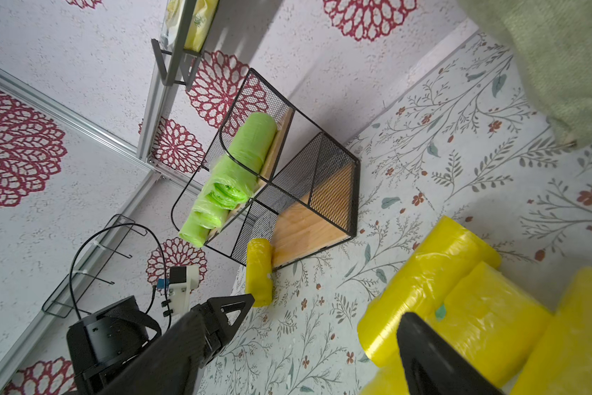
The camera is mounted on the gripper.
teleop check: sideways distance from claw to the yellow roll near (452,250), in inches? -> 4.8 right
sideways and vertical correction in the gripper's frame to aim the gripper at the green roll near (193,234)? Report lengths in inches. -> 8.5 left and 7.5 down
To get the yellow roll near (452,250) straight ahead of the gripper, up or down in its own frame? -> down
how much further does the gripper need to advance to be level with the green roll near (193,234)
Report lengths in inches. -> 12.7
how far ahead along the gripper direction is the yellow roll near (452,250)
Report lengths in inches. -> 3.6
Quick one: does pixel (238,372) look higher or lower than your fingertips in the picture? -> lower
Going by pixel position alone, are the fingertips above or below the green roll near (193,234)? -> below
